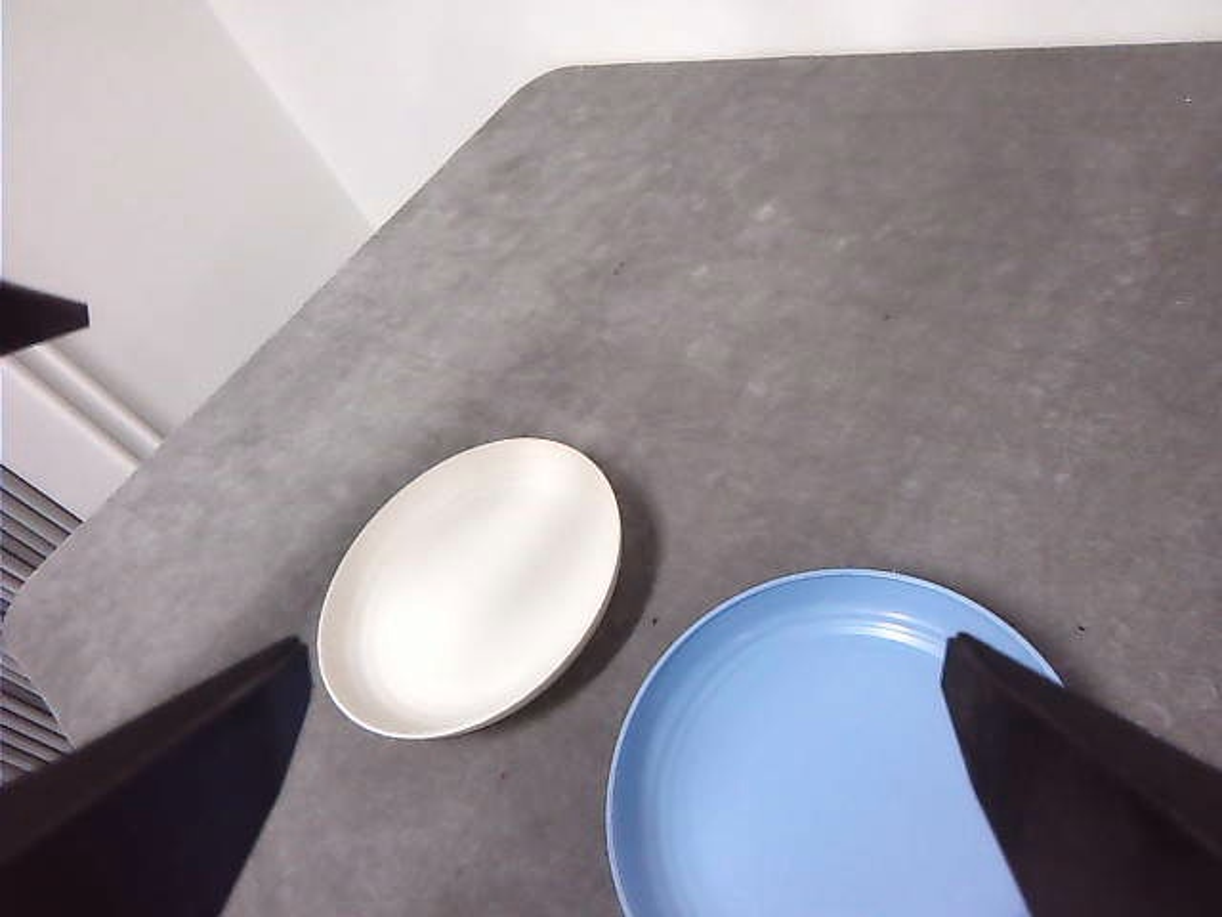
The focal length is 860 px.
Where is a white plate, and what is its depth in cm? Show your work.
Position in the image: (472, 587)
Opposite edges: (347, 714), (595, 465)
Span in pixels = √((595 − 347)² + (714 − 465)²) = 351 px
Physical span ≈ 19.5 cm
Depth = focal length × physical span ÷ span in pixels = 860 × 19.5 ÷ 351 = 47.8 cm
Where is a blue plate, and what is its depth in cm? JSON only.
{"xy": [791, 778], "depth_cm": 37.9}
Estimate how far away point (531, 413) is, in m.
0.613
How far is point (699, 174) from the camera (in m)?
0.714
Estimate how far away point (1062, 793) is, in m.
0.094
